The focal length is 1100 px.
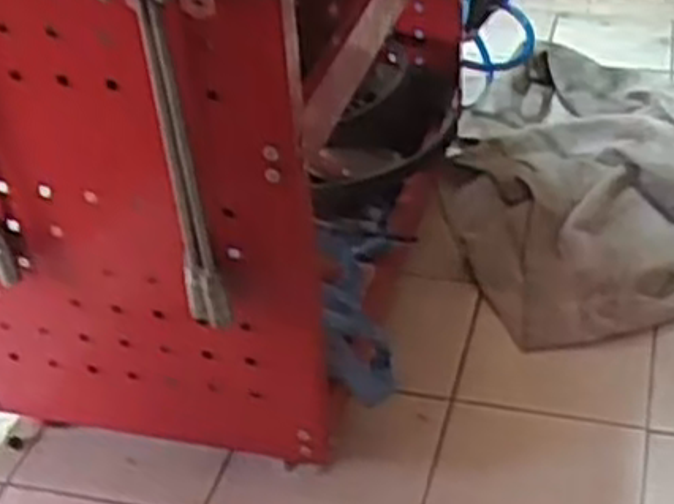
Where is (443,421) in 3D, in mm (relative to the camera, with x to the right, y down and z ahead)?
(110, 174, 1132)

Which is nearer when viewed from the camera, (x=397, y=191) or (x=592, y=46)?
(x=397, y=191)

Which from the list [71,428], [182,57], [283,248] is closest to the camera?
[182,57]

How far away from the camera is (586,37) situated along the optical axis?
6.012ft

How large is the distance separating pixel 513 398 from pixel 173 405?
14.18 inches

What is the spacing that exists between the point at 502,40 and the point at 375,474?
2.856 ft

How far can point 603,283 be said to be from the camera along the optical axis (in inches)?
50.68

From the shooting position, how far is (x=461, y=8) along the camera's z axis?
4.895 ft

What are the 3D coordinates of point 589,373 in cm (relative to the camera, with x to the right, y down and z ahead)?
(27.2, 13.2, 117.7)

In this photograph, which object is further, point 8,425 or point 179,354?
point 8,425

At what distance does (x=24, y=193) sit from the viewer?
3.023ft

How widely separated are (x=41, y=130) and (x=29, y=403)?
330mm

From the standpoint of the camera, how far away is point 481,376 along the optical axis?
1.178m

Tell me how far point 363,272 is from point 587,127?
54.7 cm

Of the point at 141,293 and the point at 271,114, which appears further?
the point at 141,293

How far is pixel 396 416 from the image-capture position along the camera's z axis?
115.2cm

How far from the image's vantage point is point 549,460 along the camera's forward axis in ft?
3.560

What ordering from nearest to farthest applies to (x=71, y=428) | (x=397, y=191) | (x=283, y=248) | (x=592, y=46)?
(x=283, y=248) → (x=71, y=428) → (x=397, y=191) → (x=592, y=46)

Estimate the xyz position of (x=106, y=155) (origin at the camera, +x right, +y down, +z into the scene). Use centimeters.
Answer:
(-18.1, -7.6, 87.8)

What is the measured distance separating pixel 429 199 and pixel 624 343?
29.5 cm

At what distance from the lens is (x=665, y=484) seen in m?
1.051

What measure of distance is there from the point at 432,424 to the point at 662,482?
0.234 meters

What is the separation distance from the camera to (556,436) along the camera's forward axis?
1110 mm
